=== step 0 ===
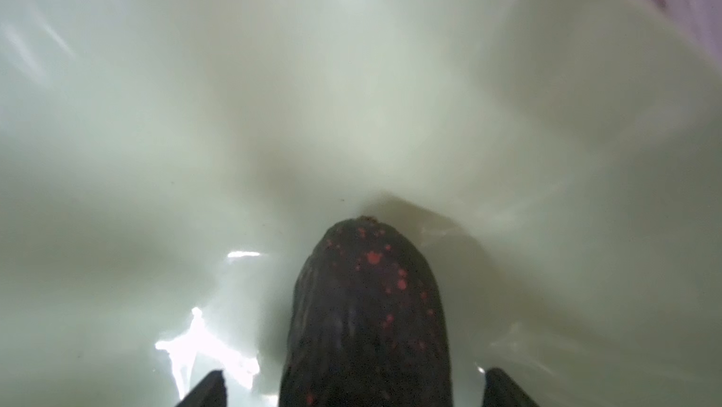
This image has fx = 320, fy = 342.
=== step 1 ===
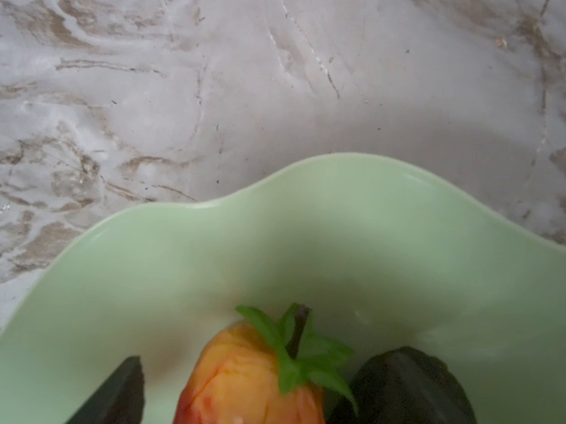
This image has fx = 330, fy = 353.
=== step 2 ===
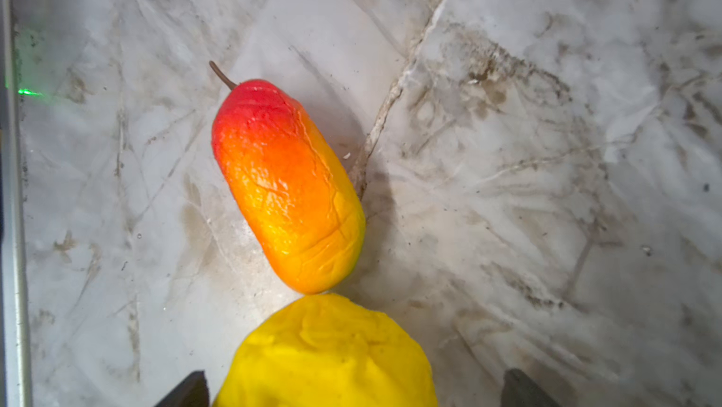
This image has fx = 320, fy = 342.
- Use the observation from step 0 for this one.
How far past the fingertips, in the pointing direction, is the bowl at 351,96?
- approximately 1.8 cm
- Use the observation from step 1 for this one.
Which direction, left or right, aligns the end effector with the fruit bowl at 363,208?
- right
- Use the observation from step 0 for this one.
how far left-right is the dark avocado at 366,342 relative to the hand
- right by 0.3 cm
